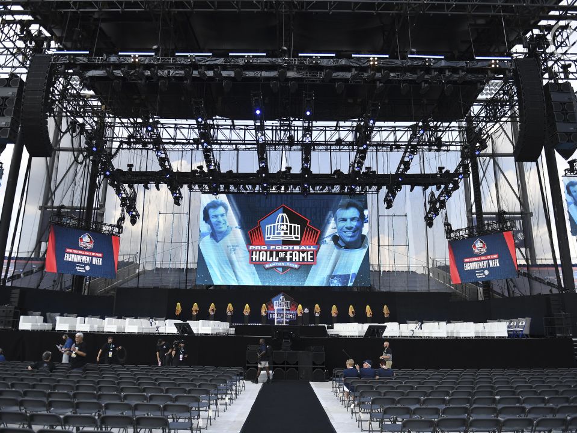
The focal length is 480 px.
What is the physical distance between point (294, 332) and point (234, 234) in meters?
9.83

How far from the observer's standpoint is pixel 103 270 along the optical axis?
2225 cm

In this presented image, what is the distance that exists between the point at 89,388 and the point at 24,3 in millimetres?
12855

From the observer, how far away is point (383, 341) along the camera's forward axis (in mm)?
15786

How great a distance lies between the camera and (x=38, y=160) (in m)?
24.8

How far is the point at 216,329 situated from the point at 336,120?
10724 millimetres

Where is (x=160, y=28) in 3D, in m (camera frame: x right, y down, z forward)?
(-3.98, -5.82, 14.83)

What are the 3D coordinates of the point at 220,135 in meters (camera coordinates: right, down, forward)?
(-4.05, -4.79, 28.40)

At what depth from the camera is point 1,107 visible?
11.9 metres

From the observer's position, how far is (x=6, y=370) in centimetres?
970

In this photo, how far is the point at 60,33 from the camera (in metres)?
18.0

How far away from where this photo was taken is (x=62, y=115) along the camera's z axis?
62.2ft

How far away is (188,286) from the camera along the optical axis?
28246 mm

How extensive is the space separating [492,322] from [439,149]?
27.4ft

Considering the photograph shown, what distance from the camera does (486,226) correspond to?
80.5 ft

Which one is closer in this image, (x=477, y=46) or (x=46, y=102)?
(x=46, y=102)

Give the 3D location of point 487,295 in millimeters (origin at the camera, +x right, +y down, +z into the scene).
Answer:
(10559, 4201, 25595)

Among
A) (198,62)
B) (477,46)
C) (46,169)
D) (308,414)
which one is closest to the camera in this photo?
(308,414)

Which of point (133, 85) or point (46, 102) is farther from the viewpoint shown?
point (133, 85)

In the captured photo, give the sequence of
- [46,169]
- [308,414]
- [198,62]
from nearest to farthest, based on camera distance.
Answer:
[308,414], [198,62], [46,169]

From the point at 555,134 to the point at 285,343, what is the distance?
982 centimetres

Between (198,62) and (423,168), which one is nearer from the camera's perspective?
(198,62)

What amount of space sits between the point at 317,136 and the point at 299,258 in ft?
21.2
